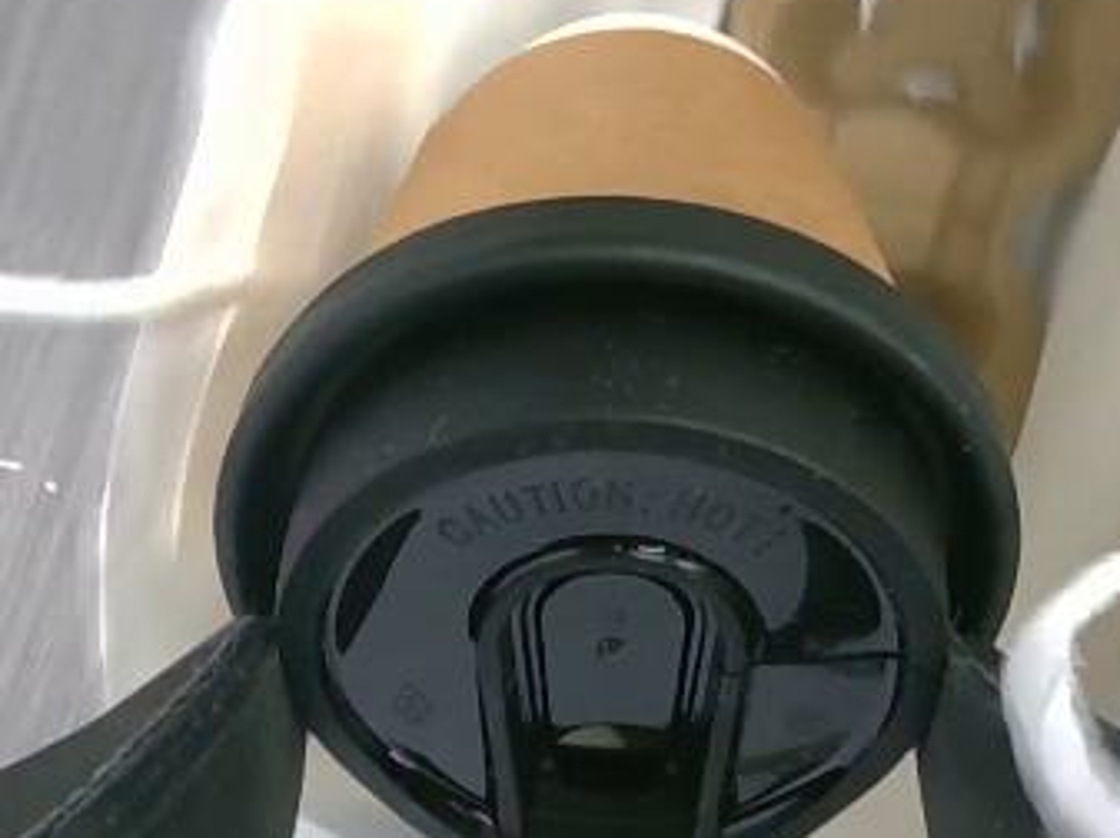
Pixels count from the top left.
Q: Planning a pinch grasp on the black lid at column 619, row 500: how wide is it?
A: 7.9 cm
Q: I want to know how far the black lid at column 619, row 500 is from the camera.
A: 12.5 cm
